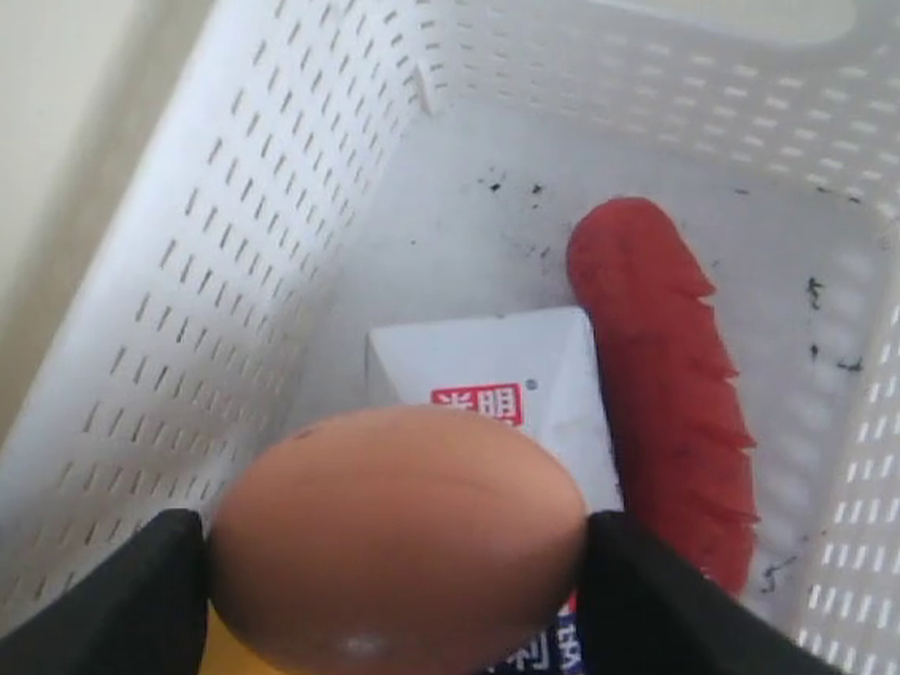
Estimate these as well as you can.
(1) Is my end effector aligned on the white lattice basket at (x=357, y=165) inside 2 cm?
Solution: no
(2) Please tell me the depth of the white lattice basket at (x=357, y=165) as seen from the camera.
Solution: 19.7 cm
